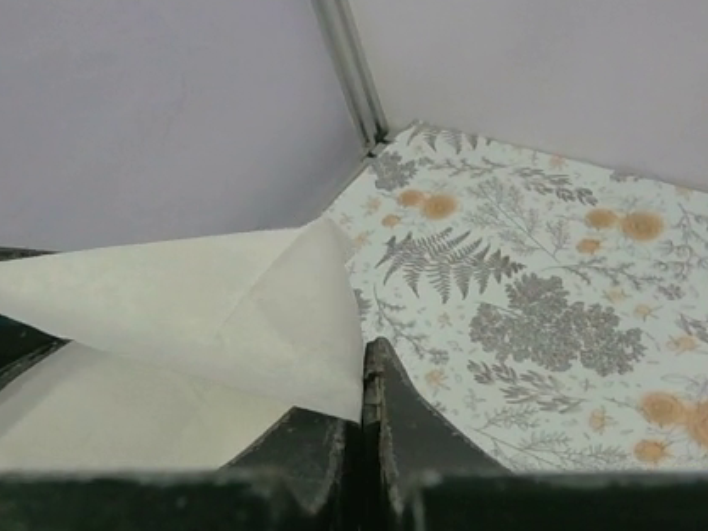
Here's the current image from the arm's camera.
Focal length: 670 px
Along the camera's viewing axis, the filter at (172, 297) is 14.3 centimeters out.
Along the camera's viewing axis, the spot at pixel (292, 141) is 81.7 centimeters out.
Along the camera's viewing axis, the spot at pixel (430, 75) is 78.7 centimeters out.
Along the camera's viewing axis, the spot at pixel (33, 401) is 15.9 centimeters out.
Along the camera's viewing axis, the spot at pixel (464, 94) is 77.3 centimeters out.
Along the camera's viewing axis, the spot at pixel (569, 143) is 72.3 centimeters out.
